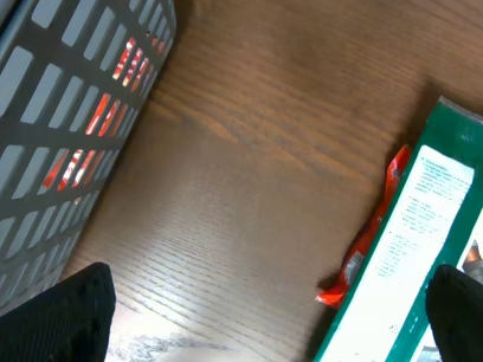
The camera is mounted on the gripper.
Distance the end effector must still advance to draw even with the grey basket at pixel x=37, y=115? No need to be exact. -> Something like 79 mm.
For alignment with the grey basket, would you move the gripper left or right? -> Left, as far as I can tell.
